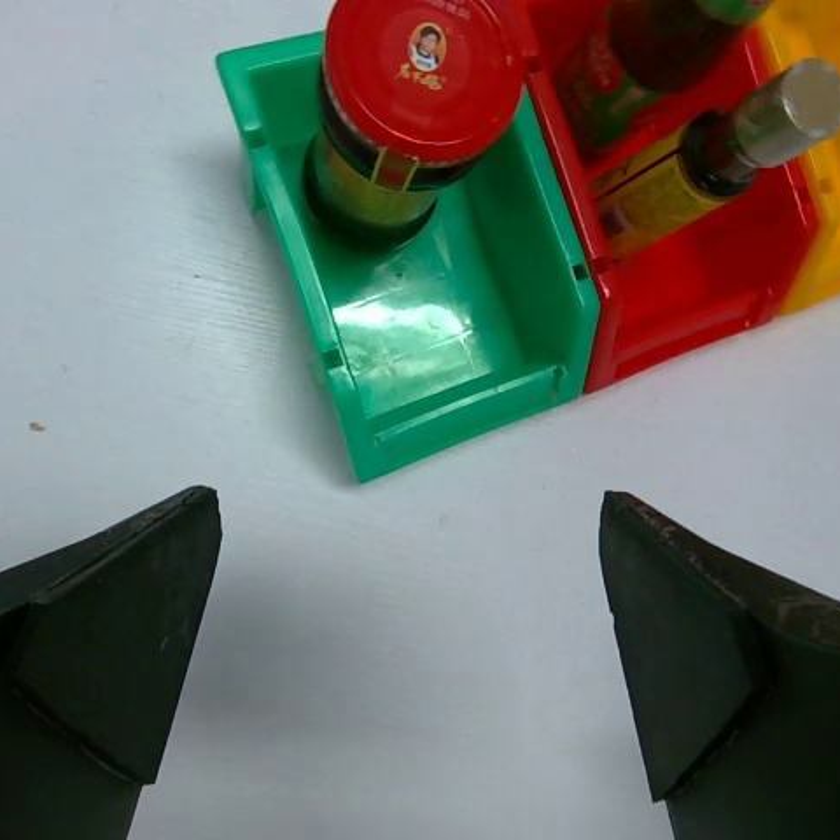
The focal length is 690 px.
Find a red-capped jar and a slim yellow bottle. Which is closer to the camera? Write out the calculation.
Red-capped jar: pixel (422, 77), depth: about 21.6 cm
Slim yellow bottle: pixel (707, 165), depth: about 27.0 cm
Comparison: 21.6 < 27.0
Closer: red-capped jar
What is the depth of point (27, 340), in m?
0.313
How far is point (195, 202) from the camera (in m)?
0.331
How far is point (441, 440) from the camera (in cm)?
32.2
